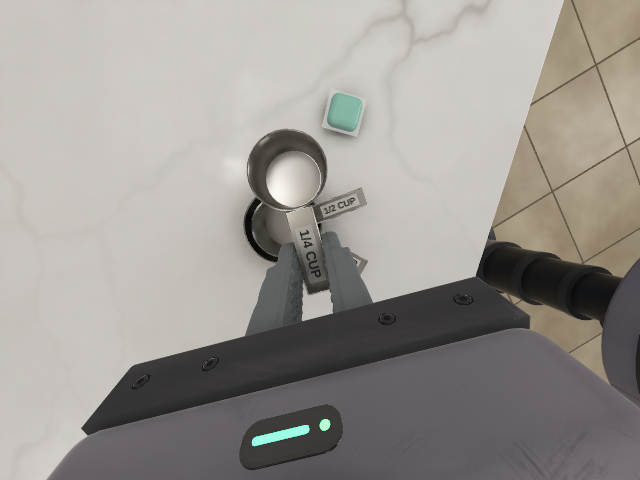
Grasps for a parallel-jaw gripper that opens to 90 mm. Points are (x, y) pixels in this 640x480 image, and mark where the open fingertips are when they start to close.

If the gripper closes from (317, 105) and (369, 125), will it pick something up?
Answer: Yes

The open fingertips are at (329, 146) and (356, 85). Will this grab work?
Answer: Yes

